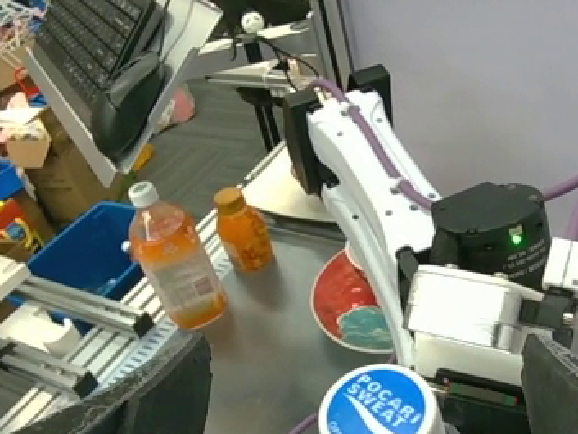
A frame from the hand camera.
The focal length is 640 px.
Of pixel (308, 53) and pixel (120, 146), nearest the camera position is pixel (120, 146).
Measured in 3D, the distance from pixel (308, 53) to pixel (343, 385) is 67.8 cm.
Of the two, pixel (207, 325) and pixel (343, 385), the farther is pixel (207, 325).
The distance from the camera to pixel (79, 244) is 187.1 cm.
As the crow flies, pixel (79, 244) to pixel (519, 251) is 171.7 cm.
